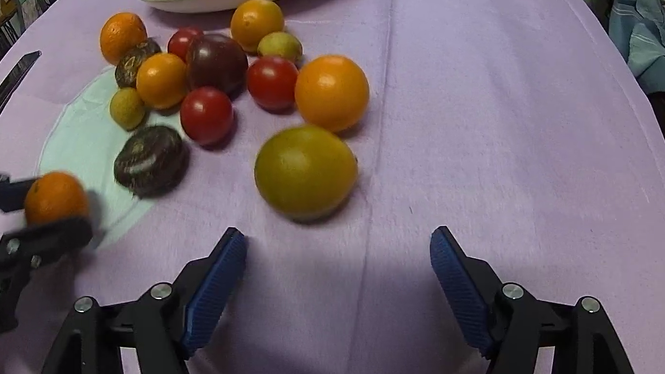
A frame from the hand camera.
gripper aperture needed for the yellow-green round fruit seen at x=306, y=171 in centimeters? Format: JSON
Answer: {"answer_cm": 3.7}
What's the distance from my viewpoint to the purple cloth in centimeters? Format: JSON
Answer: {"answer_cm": 15.2}
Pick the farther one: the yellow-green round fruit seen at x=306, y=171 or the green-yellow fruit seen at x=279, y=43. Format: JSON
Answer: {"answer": "green-yellow fruit"}
